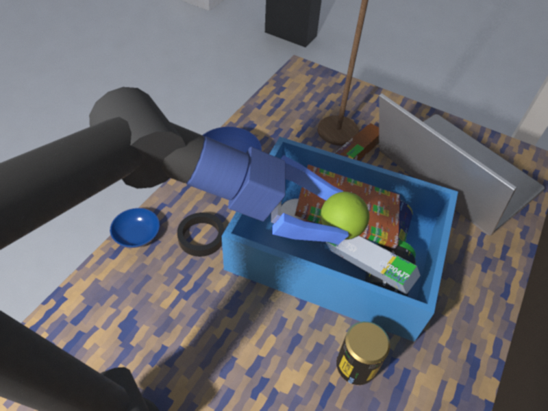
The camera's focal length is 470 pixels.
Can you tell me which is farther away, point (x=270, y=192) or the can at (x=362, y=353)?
can at (x=362, y=353)

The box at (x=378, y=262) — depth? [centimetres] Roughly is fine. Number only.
87

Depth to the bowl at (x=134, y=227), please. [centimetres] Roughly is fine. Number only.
103

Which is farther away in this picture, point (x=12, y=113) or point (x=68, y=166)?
point (x=12, y=113)

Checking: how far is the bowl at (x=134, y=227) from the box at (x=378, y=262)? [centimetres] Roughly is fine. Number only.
52

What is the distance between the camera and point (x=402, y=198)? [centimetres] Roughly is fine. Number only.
105

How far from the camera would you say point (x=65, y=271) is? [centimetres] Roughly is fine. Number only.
186

